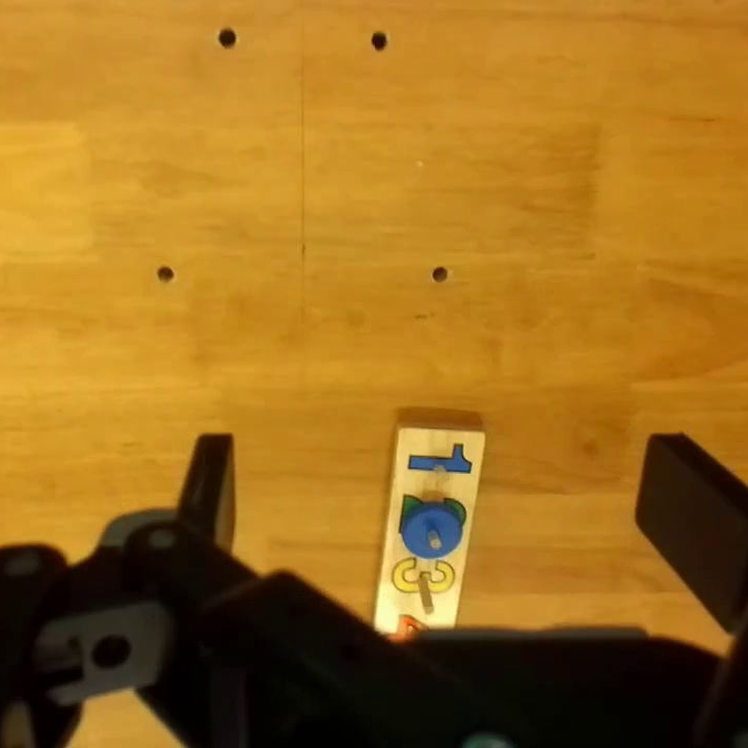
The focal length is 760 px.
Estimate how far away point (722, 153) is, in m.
0.419
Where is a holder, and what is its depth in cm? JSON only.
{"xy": [405, 483], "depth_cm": 47.5}
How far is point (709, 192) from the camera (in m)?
0.425
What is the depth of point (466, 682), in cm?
8.4
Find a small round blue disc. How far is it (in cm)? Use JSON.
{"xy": [432, 529], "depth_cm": 47.4}
